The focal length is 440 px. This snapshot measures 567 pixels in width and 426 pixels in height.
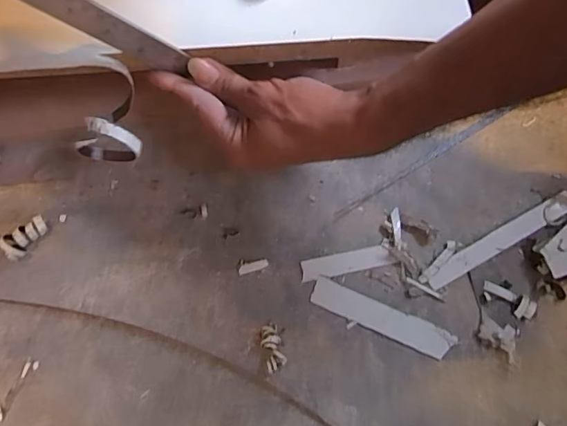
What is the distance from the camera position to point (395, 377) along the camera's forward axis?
0.37 m

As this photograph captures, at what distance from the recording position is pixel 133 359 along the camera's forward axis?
1.246 feet

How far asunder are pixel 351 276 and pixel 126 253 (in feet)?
0.69

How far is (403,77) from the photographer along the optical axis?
0.900 ft

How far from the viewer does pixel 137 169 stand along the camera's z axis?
444 millimetres

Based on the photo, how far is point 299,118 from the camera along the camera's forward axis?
0.993 feet

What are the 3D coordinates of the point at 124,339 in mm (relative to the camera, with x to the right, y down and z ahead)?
(-139, 110, 386)

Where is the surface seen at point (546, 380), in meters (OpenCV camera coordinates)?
(0.219, 0.140, 0.368)

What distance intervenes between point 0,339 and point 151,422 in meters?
0.15

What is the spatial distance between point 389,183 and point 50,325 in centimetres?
33.9

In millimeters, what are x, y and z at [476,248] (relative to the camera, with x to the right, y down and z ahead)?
(177, 33, 404)

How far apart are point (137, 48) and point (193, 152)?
0.479ft

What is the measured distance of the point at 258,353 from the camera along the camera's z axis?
0.38 meters

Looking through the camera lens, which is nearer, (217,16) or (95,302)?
(217,16)

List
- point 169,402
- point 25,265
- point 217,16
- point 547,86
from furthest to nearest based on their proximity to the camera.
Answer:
point 25,265
point 169,402
point 217,16
point 547,86

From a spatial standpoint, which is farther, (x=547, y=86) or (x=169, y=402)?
(x=169, y=402)

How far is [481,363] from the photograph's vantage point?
376 mm

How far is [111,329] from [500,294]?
34.4 cm

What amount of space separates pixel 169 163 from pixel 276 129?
0.582ft

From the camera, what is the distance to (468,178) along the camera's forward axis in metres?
0.44

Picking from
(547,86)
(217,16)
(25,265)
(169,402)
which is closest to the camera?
(547,86)

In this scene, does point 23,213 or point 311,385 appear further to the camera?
point 23,213

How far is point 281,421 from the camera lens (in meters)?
0.36
